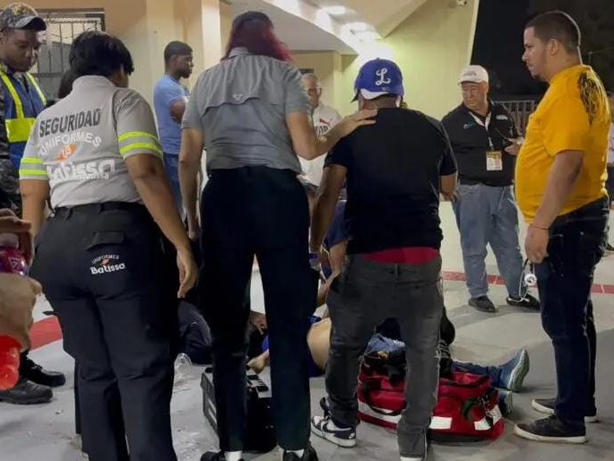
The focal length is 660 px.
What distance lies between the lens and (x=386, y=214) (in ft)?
7.39

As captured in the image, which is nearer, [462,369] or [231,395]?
[231,395]

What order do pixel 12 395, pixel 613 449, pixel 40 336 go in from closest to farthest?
pixel 613 449
pixel 12 395
pixel 40 336

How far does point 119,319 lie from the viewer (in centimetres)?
201

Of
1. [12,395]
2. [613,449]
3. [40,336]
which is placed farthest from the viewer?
[40,336]

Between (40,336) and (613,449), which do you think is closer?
(613,449)

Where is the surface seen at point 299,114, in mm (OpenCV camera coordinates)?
(-24, -383, 2178)

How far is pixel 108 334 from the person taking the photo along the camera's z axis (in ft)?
6.69

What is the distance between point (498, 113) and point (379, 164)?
2.65 m

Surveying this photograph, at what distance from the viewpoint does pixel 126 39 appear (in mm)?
6121

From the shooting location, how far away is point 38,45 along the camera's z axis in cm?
303

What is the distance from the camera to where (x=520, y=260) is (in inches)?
179

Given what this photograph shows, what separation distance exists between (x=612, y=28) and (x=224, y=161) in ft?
72.8

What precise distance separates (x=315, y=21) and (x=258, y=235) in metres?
8.04

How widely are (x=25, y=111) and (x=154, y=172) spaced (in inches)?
54.4

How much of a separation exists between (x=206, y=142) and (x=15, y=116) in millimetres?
1242

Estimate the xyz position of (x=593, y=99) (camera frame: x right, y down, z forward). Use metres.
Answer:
(1.05, -0.48, 2.40)

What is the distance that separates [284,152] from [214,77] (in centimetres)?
35

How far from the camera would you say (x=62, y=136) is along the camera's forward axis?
2050 mm

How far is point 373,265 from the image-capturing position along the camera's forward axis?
2.28 m

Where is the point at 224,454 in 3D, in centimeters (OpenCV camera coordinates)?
(-30, 81, 240)

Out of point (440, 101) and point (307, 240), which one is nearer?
point (307, 240)

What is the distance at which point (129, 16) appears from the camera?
605 centimetres
